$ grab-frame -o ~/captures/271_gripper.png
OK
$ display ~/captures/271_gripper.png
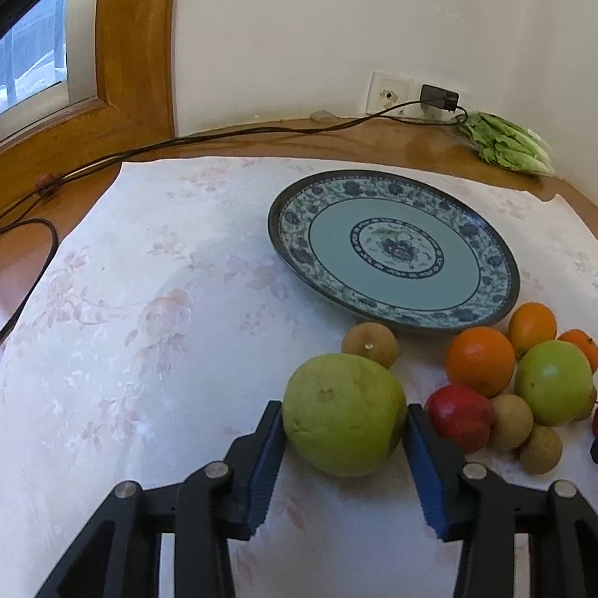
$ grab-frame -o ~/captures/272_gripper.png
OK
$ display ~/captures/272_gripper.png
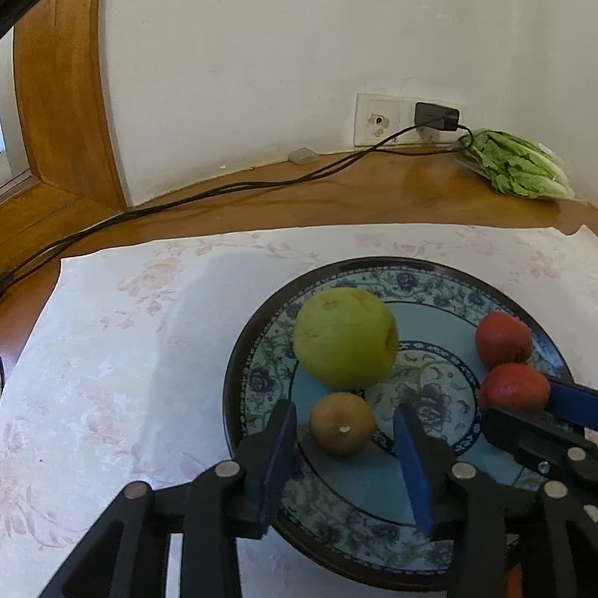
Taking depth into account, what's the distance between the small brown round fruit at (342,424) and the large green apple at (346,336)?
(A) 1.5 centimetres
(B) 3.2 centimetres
(B) 3.2 centimetres
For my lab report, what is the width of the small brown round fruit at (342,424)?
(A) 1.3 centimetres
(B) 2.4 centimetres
(B) 2.4 centimetres
